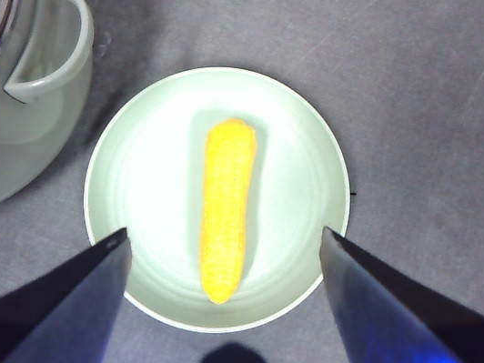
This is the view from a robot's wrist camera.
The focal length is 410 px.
What distance separates the corn at pixel 230,148 from the camera? I need it in mm. Roughly is fine. Write numbers in words. Answer: three hundred two millimetres
check: width of the corn at pixel 230,148 < 20 millimetres? Answer: no
real length of the corn at pixel 230,148? I need it in mm. Roughly is fine. Write numbers in words. Answer: one hundred thirty-five millimetres
